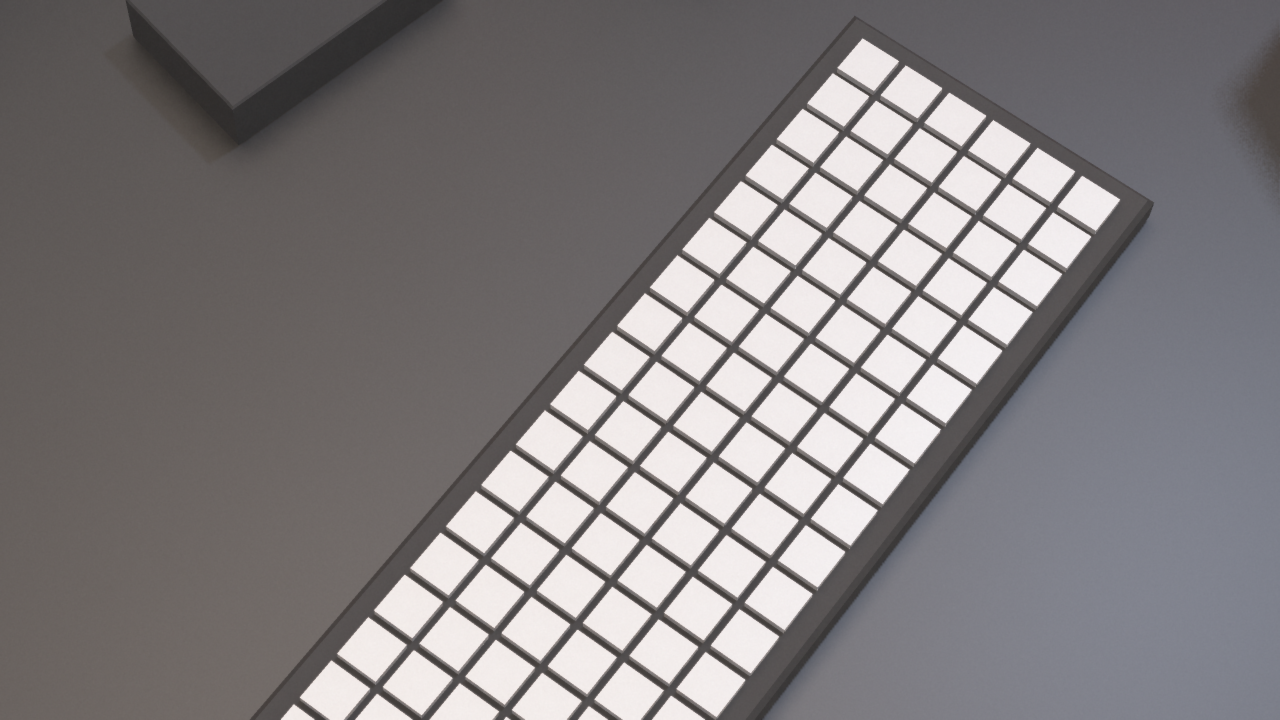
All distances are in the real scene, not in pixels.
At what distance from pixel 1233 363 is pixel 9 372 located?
0.426 metres

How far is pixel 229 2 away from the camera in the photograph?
1078 mm

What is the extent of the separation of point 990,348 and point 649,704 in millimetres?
177

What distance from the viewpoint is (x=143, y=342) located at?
3.420 ft

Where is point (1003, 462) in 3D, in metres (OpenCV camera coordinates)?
(0.125, 0.035, 1.032)

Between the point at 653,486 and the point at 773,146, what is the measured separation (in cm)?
14.1

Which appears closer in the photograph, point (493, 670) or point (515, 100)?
point (493, 670)

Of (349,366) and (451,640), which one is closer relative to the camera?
(451,640)

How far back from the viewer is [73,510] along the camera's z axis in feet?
3.322

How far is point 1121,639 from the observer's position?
1003mm

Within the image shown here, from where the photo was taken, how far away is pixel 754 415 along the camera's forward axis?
1018 millimetres

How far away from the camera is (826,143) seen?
1.068 meters

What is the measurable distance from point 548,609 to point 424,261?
14.8 centimetres

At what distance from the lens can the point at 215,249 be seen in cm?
106.0

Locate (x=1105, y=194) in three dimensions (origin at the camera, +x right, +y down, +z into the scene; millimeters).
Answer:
(165, -59, 1062)

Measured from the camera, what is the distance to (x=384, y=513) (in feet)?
3.332

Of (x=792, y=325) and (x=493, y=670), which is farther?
(x=792, y=325)
